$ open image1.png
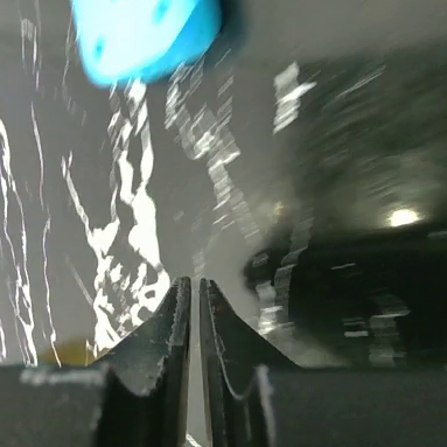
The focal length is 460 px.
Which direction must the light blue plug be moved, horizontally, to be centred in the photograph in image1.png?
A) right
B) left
A) right
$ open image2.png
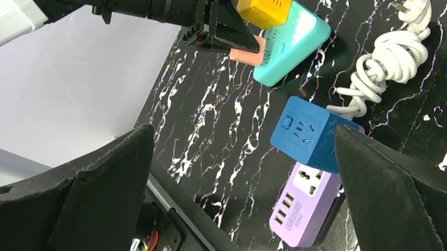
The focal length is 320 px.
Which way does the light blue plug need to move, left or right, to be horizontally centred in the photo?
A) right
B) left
B) left
